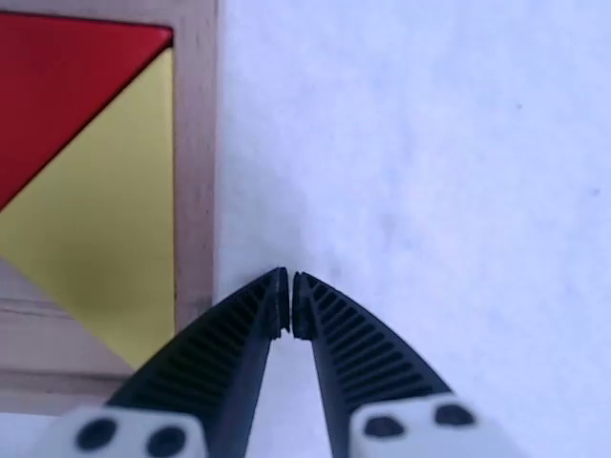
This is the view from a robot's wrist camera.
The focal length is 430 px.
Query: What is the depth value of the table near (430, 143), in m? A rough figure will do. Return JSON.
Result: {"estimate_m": 0.11}
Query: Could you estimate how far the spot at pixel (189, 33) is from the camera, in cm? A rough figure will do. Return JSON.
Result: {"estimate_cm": 9}
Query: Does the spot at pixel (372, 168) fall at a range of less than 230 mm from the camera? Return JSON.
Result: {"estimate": true}
